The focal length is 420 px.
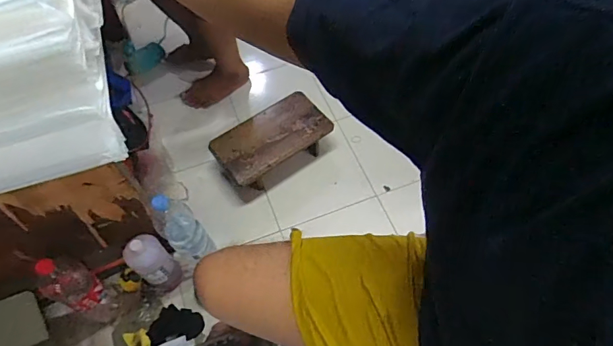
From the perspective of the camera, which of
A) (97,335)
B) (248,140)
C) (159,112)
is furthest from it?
(159,112)

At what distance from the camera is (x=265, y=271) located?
1.906 ft

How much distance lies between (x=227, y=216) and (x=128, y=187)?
0.349 meters

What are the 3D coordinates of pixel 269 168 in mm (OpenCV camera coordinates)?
(-101, -14, 1169)

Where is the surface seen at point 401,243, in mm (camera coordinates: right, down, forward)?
(130, 96, 579)

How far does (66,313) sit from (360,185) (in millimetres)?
823

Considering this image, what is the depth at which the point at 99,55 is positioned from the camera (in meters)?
0.437

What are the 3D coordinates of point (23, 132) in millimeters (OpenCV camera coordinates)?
(-262, -37, 391)

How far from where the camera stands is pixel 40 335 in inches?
38.85

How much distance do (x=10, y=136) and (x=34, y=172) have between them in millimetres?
45

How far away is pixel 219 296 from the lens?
1.946ft

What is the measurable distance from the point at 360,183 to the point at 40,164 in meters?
0.917

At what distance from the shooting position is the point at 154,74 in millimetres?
1399

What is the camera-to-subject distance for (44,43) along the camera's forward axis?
35.6cm

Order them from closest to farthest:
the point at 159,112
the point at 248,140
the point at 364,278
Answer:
the point at 364,278, the point at 248,140, the point at 159,112

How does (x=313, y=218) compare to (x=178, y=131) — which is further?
(x=178, y=131)

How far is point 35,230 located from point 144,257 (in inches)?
8.48

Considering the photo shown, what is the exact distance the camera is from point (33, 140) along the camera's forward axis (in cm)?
39.9

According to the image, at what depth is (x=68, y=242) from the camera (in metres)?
0.907

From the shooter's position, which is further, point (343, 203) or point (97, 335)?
point (343, 203)

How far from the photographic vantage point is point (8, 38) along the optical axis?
1.146 ft

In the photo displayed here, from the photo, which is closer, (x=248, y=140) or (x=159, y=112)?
(x=248, y=140)

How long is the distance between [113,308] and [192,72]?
0.775 m
